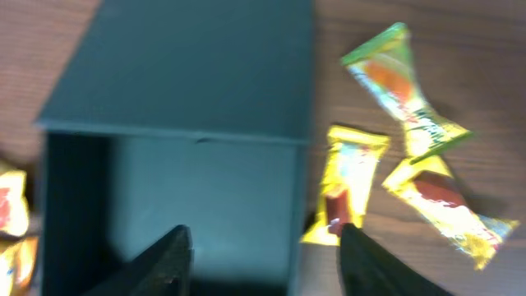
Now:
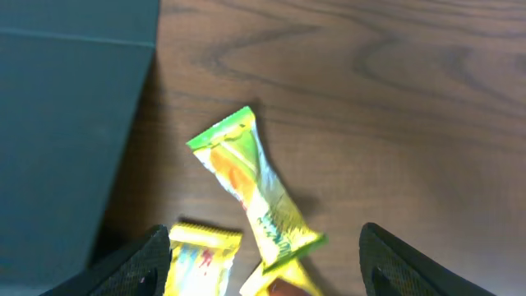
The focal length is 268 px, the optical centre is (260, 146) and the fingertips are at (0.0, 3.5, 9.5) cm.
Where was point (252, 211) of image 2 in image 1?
[410, 108]
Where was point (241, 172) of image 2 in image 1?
[397, 76]
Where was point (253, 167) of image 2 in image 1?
[410, 71]
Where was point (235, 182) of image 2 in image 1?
[391, 85]
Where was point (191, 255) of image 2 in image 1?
[351, 148]
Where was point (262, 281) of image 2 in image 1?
[408, 172]
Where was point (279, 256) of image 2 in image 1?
[430, 145]
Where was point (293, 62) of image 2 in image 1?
out of view
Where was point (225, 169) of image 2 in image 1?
[380, 76]
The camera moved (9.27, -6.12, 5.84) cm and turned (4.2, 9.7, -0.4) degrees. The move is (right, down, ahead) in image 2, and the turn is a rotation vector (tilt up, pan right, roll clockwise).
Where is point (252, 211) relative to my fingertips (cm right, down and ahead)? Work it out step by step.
In image 1: (410, 108)
Lens distortion: small
With the camera's turn undone = (410, 108) rotated by (-4.2, -9.7, 0.4) degrees = (354, 131)
Parallax in x = 354 - 252 = 102 px
Pixels from centre = 354 - 260 = 94 px
Depth = (focal length * move right - pixels from centre * move ahead) / parallax = (268 * 9.27 - 94 * 5.84) / 102 = (2484.36 - 548.96) / 102 = 1935.4 / 102 = 19.0 cm
Right of the camera = (x - centre x) * depth / focal length = (252 - 260) * 19.0 / 268 = -0.6 cm
Down from the camera = (y - centre y) * depth / focal length = (211 - 146) * 19.0 / 268 = 4.6 cm
From the fingertips = (right, down, depth) - fingertips = (-0.6, 4.6, 19.0) - (0.0, 3.5, 9.5) = (-0.6, 1.1, 9.5) cm
Between the fingers? no
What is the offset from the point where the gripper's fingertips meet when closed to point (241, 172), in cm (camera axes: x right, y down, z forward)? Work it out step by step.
In image 1: (397, 76)
Lens distortion: small
With the camera's turn undone = (397, 76) rotated by (-4.2, -9.7, 0.4) degrees = (343, 101)
Parallax in x = 343 - 241 = 102 px
Pixels from centre = 343 - 260 = 83 px
Depth = (focal length * move right - pixels from centre * move ahead) / parallax = (268 * 9.27 - 83 * 5.84) / 102 = (2484.36 - 484.72) / 102 = 1999.64 / 102 = 19.6 cm
Right of the camera = (x - centre x) * depth / focal length = (241 - 260) * 19.6 / 268 = -1.4 cm
Down from the camera = (y - centre y) * depth / focal length = (172 - 146) * 19.6 / 268 = 1.9 cm
From the fingertips = (right, down, depth) - fingertips = (-1.4, 1.9, 19.6) - (0.0, 3.5, 9.5) = (-1.4, -1.6, 10.1) cm
Between the fingers? no
